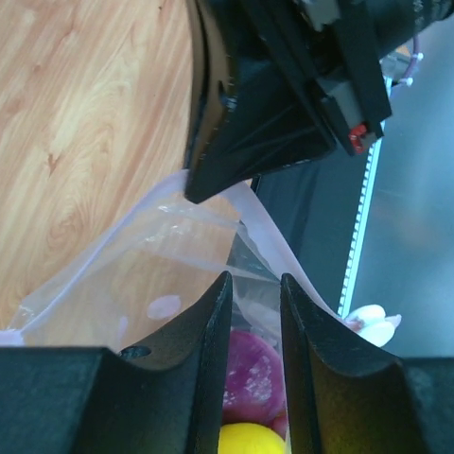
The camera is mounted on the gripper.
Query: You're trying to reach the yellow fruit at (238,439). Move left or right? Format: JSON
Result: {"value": "left"}
